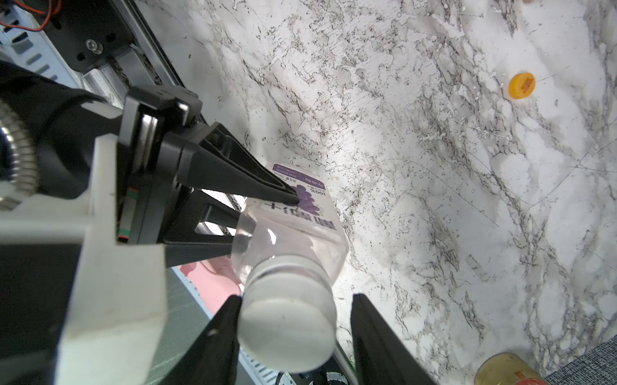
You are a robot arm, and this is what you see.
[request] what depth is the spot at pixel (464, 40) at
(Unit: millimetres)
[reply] 268 millimetres
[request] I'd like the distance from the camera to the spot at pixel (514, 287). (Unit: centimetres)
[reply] 35.3 centimetres
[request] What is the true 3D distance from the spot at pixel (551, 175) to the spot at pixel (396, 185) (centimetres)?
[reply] 24.1 centimetres
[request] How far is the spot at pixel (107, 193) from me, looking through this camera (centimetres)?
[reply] 8.5 centimetres
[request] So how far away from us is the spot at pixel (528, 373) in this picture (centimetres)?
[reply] 34.7 centimetres
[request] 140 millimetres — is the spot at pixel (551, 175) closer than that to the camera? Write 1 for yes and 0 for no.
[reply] 0
